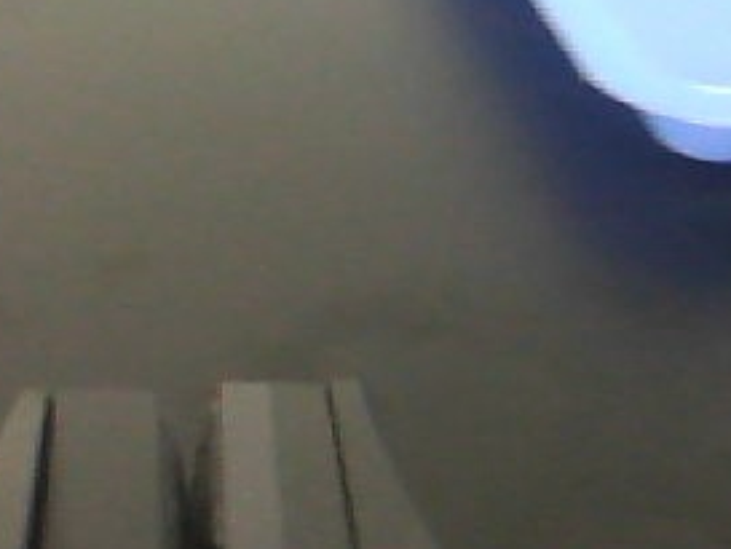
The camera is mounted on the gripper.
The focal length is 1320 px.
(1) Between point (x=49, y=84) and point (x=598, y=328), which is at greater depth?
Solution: point (x=49, y=84)
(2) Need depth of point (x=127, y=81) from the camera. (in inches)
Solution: 15.5
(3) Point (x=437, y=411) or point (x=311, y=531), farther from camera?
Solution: point (x=437, y=411)
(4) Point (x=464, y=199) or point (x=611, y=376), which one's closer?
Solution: point (x=611, y=376)
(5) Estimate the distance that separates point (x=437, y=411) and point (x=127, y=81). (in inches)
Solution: 6.3
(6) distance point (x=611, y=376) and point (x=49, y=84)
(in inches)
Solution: 7.7
